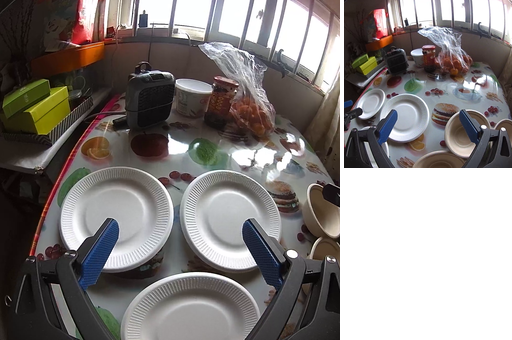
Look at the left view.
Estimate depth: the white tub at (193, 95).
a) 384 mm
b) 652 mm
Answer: a
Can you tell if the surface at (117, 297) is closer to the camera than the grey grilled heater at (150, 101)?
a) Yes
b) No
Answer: a
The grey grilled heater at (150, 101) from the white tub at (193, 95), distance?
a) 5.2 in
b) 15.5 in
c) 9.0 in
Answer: a
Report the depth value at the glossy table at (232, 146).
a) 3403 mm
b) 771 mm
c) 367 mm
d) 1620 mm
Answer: c
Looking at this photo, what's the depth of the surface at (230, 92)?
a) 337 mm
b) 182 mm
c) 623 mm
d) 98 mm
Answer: a
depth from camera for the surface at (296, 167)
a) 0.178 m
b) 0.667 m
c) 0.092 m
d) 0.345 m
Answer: d
